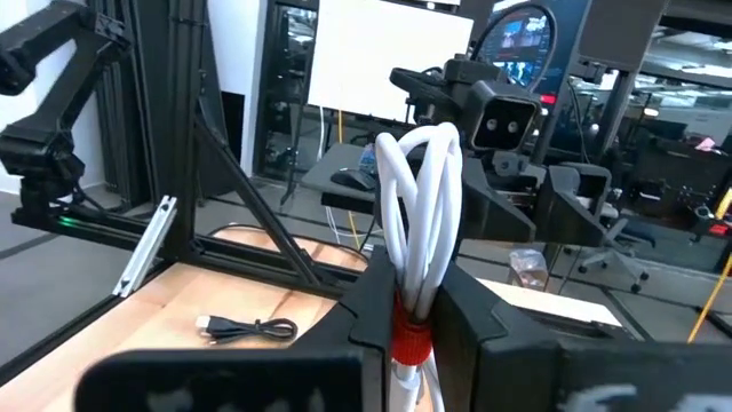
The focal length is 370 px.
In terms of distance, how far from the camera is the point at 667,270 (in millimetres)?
2976

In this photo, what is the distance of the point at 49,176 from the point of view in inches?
22.78

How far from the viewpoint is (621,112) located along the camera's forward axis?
3054 millimetres

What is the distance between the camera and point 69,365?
37.0cm

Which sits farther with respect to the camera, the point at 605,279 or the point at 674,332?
the point at 605,279

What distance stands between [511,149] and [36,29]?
2.293ft

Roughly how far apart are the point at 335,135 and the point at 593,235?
290.9 cm

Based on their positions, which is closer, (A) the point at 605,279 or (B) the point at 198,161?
(B) the point at 198,161

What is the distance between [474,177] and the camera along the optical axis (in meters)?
0.274

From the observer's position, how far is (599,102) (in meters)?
3.131

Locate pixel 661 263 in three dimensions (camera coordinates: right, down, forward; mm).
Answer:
(2357, 487, 3005)

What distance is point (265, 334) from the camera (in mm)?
459

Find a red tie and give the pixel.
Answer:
(412,337)

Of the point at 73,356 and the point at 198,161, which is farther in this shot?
the point at 198,161

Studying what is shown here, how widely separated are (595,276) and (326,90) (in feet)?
8.326

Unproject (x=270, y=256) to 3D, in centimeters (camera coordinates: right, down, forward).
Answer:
(-17.1, 8.6, 60.8)

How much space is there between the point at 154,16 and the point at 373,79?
4.946 ft

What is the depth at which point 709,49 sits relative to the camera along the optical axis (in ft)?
9.555
